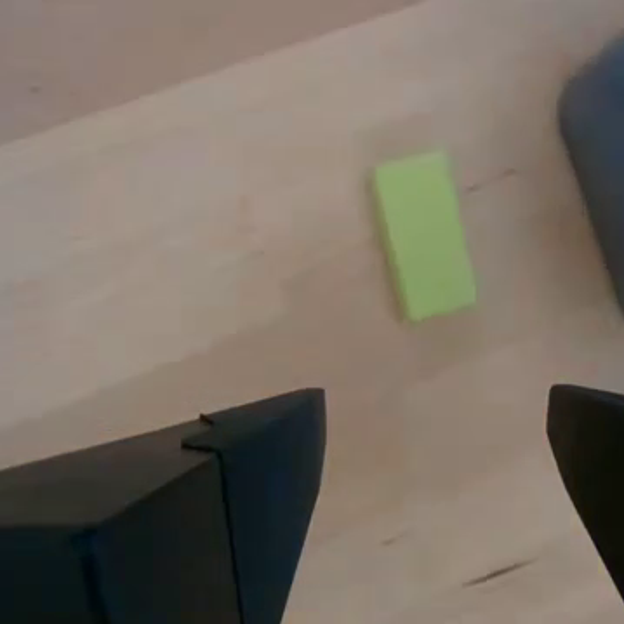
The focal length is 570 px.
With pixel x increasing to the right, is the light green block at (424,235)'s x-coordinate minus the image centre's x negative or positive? positive
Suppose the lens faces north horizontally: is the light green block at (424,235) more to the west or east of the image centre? east
